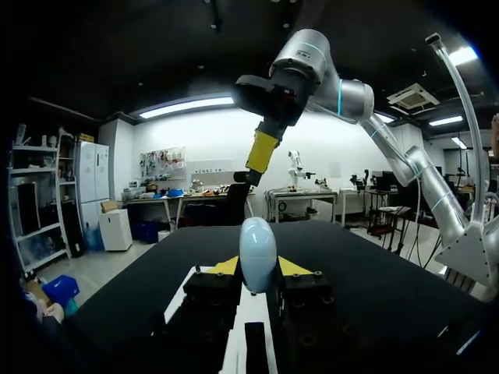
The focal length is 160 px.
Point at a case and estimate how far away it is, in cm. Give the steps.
Location: (258, 253)
Endpoints: (239, 255), (277, 255)
Size in the image = 277 - 239 = 38 px
Actual size ≈ 2.3 cm
Depth = focal length × actual size / size in the image = 160 × 2.3 / 38 = 9.7 cm
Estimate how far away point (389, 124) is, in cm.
303.5
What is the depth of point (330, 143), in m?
3.095
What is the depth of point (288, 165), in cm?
309.9
